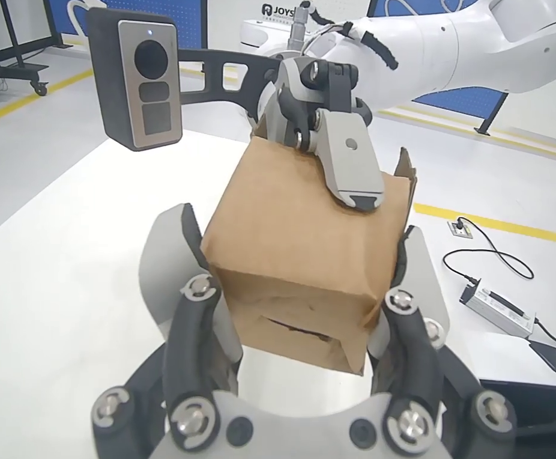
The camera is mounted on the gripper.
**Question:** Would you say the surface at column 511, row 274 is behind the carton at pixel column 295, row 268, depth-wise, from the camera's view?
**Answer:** yes

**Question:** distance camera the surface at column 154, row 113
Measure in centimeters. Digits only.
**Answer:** 16.0

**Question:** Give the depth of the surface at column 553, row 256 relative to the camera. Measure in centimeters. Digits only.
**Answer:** 142.4

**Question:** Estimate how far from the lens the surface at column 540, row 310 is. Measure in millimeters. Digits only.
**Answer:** 1145

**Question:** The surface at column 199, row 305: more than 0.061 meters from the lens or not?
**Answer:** yes

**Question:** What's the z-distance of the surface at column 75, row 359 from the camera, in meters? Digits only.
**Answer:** 0.265

